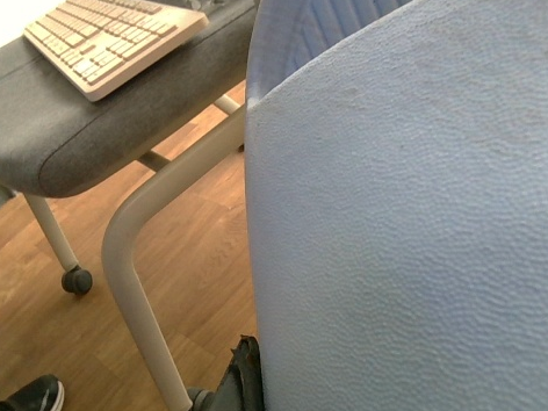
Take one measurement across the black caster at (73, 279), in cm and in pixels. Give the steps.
Actual size ≈ 5.5 cm
Opposite edges: (63, 274), (89, 287)
Size in pixels = √((89 - 63)² + (287 - 274)²) = 29 px
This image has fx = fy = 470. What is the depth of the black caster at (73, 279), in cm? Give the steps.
Depth = focal length · actual size / size in pixels = 470 · 5.5 / 29 = 89.1 cm
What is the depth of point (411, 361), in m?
0.062
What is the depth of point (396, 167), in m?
0.063
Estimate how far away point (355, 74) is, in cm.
6.8
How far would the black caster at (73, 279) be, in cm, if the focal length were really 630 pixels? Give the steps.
Depth = focal length · actual size / size in pixels = 630 · 5.5 / 29 = 119.5 cm
